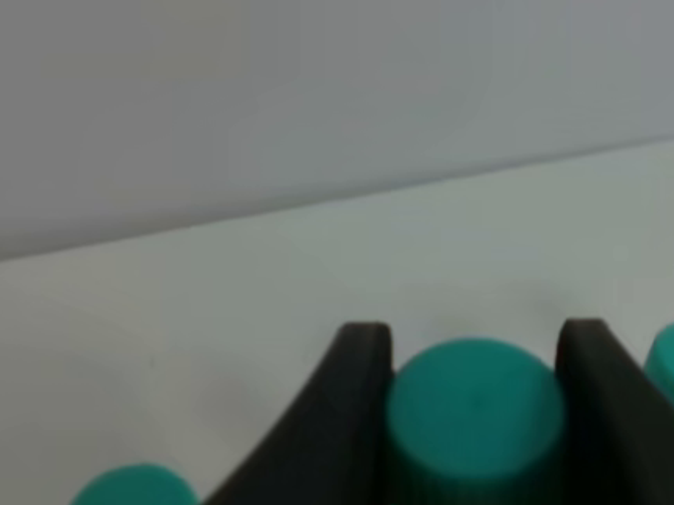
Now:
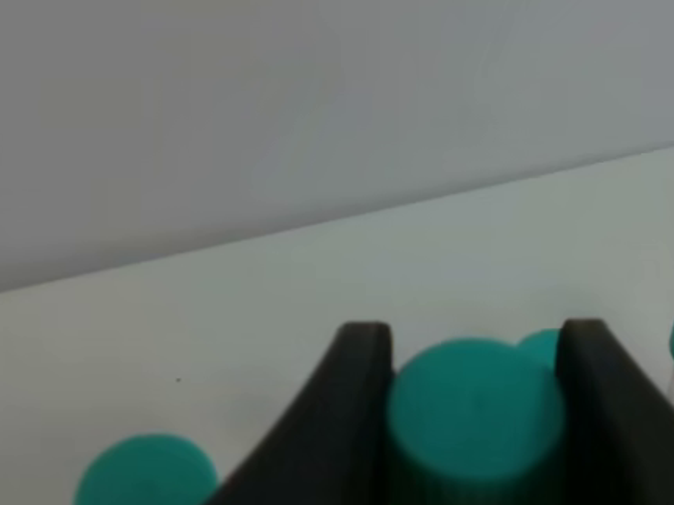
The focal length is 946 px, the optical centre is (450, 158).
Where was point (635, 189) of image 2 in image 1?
[614, 183]
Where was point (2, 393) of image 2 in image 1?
out of view
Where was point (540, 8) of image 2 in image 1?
[530, 5]
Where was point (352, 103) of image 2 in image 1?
[340, 93]
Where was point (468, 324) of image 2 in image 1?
[446, 316]
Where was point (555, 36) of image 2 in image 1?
[544, 32]
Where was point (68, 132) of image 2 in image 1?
[57, 115]
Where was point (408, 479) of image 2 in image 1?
on the gripper
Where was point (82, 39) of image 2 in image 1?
[74, 26]
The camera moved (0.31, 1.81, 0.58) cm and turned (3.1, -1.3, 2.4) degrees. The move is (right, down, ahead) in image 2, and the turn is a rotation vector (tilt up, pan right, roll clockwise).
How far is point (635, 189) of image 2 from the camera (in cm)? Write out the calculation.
Same point in image 1: (614, 183)
Lens distortion: small
With the camera's turn undone = (614, 183) rotated by (-3.1, 1.3, -2.4) degrees = (639, 227)
Disparity in y = 227 − 189 = 38 px
Pixels from centre = 227 − 158 = 69 px
Depth = (focal length × move down − pixels from centre × move ahead) ÷ disparity = (946 × 1.81 − 69 × 0.58) ÷ 38 = (1712.26 − 40.02) ÷ 38 = 1672.24 ÷ 38 = 44.0 cm
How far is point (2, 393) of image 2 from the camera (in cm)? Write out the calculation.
Same point in image 1: out of view, so can't triangulate
Depth ≈ 30.4 cm
